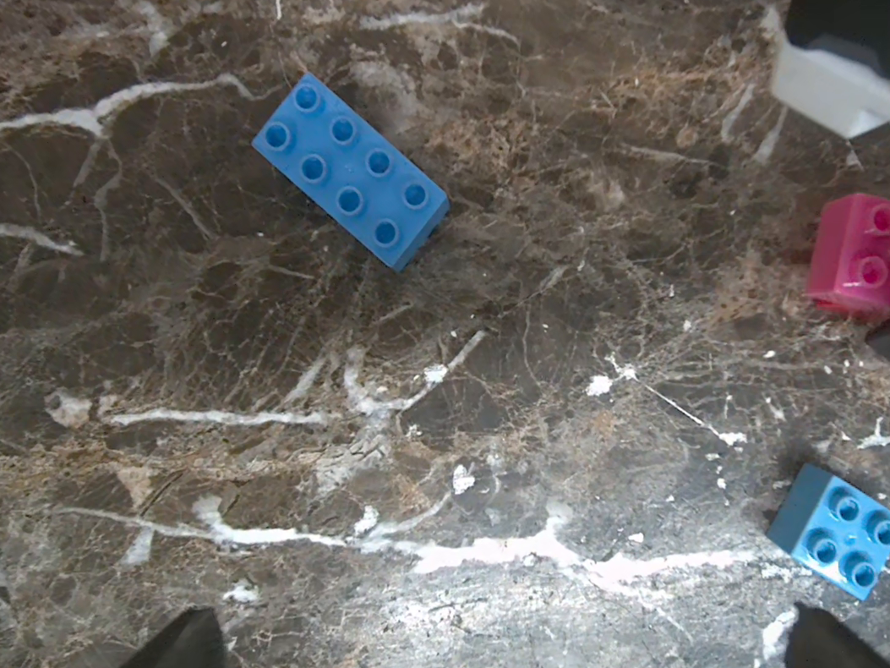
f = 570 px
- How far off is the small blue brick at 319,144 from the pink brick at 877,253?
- roughly 7.5 in
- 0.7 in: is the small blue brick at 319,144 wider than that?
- yes
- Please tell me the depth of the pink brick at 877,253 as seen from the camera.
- It's 7.3 in away.
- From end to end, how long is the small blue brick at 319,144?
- Probably 2.6 in.
